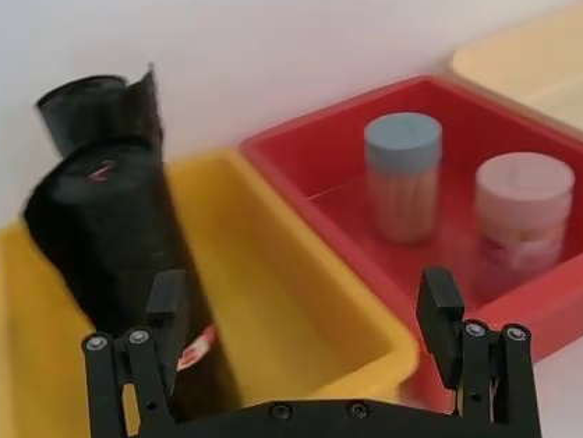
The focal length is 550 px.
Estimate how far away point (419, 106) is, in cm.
47.8
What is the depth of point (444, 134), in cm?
46.9
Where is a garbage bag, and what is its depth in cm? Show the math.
Pixel: (117, 235)
Edges: (57, 269), (182, 236)
Size in pixels = √((182 − 57)² + (269 − 236)²) = 129 px
Physical size ≈ 5.1 cm
Distance from the camera = focal length × physical size / size in pixels = 550 × 5.1 / 129 = 21.7 cm
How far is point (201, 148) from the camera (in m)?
0.44
